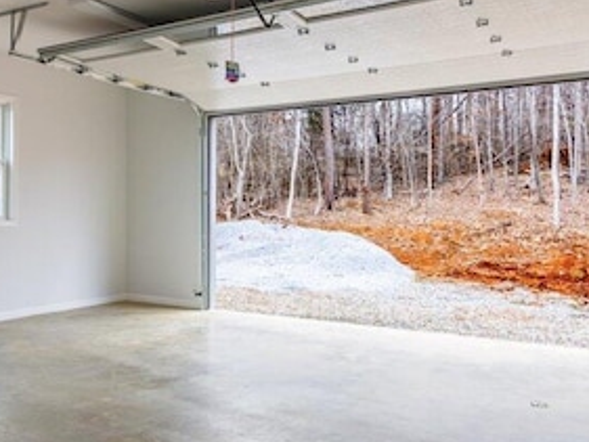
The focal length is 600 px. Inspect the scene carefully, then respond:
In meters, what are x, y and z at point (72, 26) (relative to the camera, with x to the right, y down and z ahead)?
(-2.08, -1.82, 5.54)

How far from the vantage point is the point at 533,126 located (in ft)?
27.7

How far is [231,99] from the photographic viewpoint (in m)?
7.10

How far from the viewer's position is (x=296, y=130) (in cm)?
957

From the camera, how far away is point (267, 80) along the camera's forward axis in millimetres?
6216

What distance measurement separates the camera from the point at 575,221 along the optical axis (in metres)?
8.01

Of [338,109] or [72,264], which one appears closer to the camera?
[72,264]

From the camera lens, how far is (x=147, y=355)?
17.1 ft

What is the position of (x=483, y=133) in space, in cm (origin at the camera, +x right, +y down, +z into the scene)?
(264, -124, 873)

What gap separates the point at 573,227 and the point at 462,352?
3.44 m

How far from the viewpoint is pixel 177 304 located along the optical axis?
25.8 feet

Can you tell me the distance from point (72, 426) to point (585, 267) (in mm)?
6531

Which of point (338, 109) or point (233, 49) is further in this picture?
point (338, 109)

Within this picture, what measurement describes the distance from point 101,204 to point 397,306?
414cm

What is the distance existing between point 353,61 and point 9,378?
12.7 feet

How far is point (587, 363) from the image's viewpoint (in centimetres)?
511

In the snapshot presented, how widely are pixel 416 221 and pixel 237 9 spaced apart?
17.0ft

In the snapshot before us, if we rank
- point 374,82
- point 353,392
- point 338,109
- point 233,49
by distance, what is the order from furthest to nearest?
point 338,109, point 374,82, point 233,49, point 353,392

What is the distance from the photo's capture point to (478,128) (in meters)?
8.76

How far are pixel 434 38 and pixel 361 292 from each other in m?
4.27

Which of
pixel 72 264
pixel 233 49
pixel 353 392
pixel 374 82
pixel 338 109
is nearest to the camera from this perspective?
pixel 353 392

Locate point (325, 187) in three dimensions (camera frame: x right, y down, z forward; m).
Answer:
(0.46, -0.52, 9.35)
